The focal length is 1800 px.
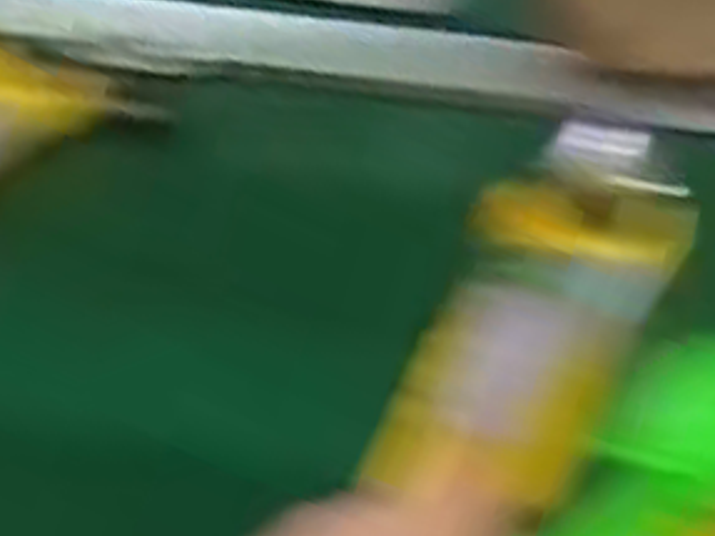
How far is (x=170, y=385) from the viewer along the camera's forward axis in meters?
0.876

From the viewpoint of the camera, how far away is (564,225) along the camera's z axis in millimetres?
627

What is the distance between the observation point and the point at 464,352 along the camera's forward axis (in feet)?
1.878

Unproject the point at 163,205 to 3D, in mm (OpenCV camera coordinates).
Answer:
(-88, -28, 854)

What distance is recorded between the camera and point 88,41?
73.8 centimetres

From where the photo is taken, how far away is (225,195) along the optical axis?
871 mm

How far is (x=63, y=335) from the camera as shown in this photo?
0.839 m

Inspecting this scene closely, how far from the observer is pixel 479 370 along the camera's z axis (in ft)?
1.859

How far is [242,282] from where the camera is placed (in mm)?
887

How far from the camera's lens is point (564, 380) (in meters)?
0.559
